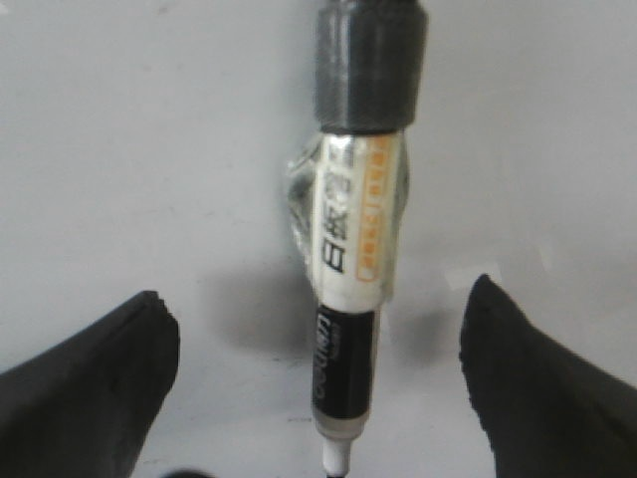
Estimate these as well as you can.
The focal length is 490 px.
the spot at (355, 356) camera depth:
11 cm
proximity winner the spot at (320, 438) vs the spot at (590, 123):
the spot at (590, 123)
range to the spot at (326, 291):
11 cm
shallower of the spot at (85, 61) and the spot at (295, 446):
the spot at (85, 61)
